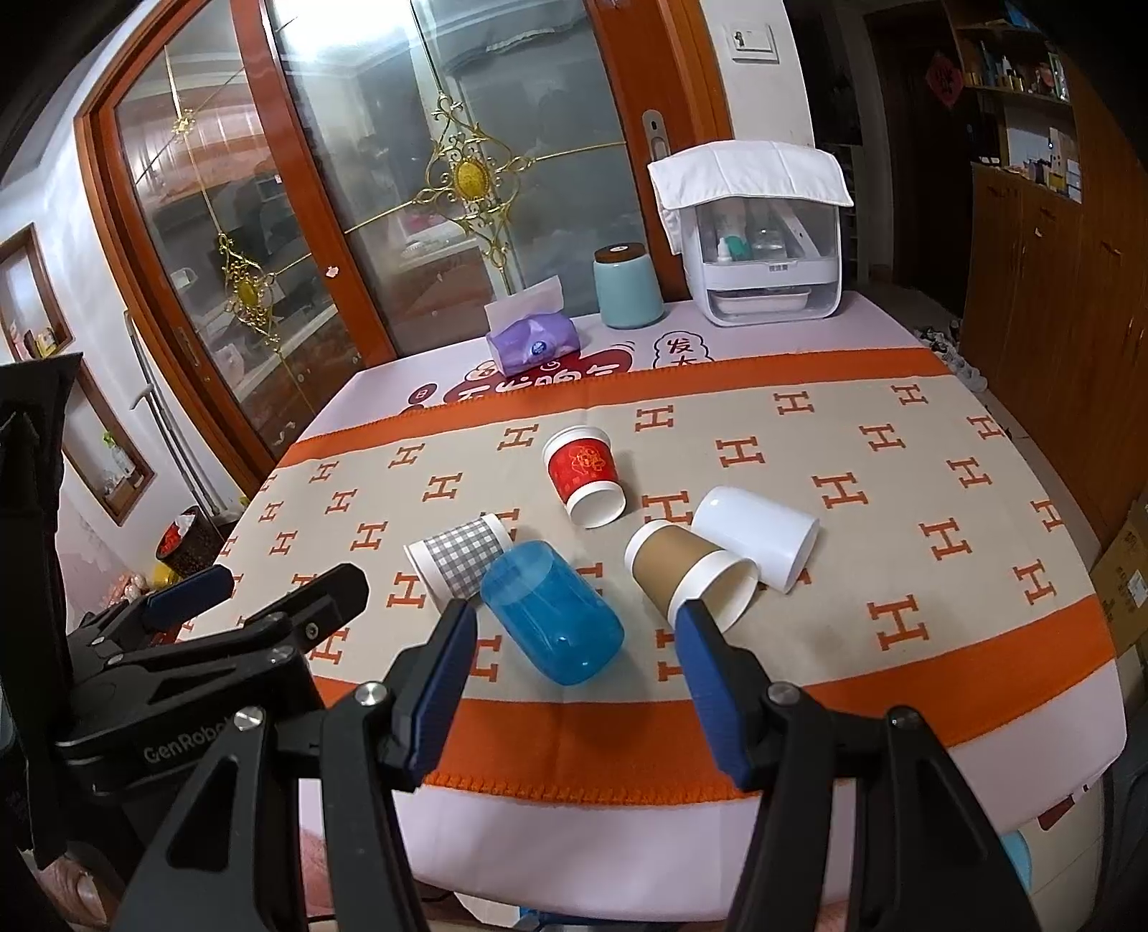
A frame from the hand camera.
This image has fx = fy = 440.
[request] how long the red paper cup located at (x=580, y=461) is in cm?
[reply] ~9.7 centimetres
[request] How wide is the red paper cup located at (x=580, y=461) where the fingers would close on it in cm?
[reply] ~5.7 centimetres
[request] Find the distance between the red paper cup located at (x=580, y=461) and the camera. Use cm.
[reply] ~39.4 centimetres
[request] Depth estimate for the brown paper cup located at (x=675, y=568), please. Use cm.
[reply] ~29.0 centimetres
